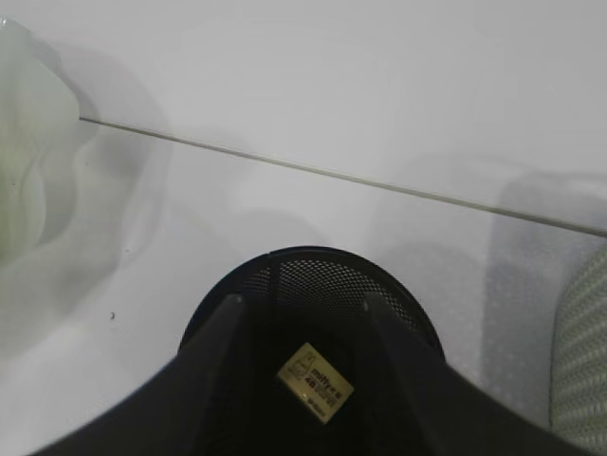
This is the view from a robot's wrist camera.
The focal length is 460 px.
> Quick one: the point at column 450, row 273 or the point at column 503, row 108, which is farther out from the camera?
The point at column 503, row 108
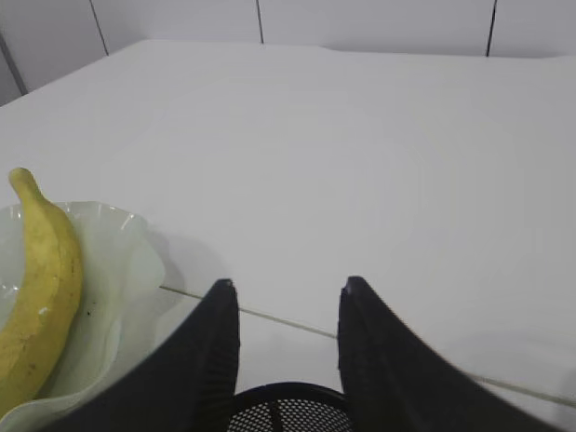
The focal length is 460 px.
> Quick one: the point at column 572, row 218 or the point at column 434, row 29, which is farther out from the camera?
The point at column 434, row 29
